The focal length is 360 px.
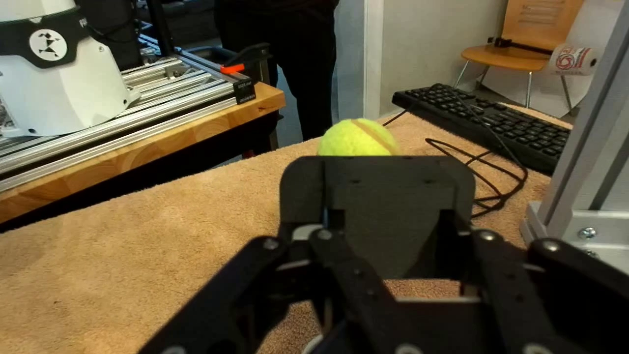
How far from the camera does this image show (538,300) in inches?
3.44

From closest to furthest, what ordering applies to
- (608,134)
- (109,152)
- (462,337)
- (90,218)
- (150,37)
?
1. (462,337)
2. (608,134)
3. (90,218)
4. (109,152)
5. (150,37)

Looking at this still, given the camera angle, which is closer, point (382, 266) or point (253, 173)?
point (382, 266)

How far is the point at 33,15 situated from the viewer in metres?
0.427

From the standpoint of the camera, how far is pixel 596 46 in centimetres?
178.7

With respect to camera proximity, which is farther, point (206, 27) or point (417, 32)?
point (206, 27)

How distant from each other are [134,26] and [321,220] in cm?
70.5

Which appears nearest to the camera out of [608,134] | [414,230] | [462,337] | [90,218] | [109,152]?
[462,337]

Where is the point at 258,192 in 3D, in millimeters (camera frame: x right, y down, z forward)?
(-76, 18, 467)

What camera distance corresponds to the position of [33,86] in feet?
1.495

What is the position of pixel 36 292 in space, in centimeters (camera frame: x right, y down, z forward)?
(-27.6, 11.2, 35.5)

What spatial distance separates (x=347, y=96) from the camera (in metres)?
2.054

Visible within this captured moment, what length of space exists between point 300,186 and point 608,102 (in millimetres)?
234

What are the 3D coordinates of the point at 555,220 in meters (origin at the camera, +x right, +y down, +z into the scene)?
(0.207, 0.036, 0.313)

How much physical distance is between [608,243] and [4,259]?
0.591 m

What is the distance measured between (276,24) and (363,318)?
1.328m

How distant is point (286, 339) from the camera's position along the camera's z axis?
300 mm

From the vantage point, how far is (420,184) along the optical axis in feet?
0.483

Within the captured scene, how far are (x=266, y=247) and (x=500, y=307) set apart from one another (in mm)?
67

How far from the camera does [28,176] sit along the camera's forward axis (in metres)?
0.457

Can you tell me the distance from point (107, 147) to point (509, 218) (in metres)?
0.529

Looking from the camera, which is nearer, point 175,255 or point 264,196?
point 175,255

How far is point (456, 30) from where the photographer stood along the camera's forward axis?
83.23 inches
